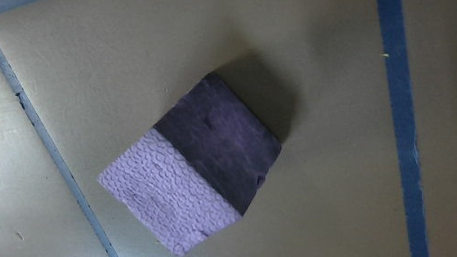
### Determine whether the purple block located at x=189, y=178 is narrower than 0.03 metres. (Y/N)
N

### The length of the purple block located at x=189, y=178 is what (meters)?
0.079

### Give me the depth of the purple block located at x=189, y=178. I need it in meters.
0.176

